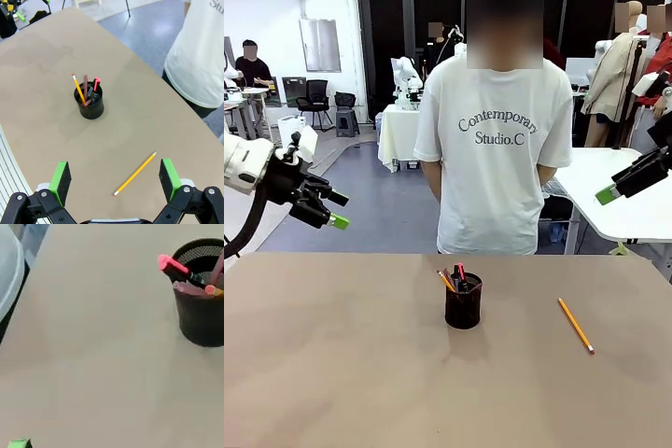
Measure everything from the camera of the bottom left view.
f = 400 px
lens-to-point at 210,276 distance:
41 centimetres.
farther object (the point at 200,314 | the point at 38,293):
The point at 38,293.
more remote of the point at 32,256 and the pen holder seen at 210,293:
The point at 32,256.
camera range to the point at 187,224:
58 centimetres.
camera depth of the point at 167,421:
44 centimetres.
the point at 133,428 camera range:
44 centimetres.
